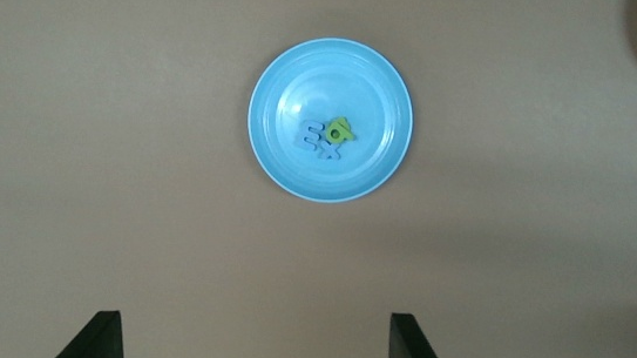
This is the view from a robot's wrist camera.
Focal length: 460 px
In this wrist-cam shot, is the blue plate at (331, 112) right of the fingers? Yep.
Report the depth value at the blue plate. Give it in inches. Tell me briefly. Estimated at 22.5 inches.
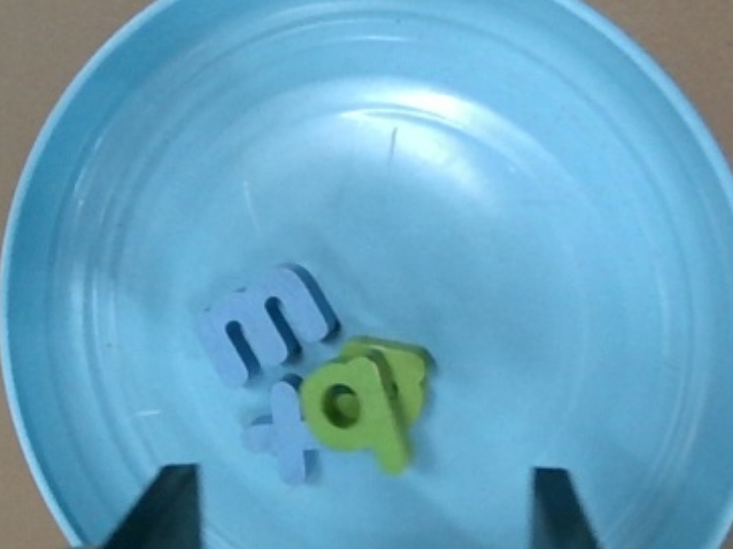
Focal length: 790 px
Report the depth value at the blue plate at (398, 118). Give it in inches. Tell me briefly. Estimated at 8.1 inches.
